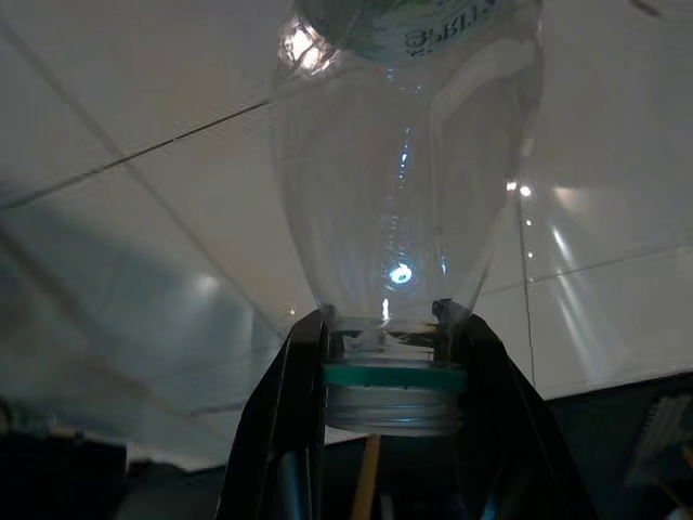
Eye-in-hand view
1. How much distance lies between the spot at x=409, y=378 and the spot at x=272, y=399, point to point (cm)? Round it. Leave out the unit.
3
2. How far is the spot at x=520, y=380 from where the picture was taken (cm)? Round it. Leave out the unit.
8
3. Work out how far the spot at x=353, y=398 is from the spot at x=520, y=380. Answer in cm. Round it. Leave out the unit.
3
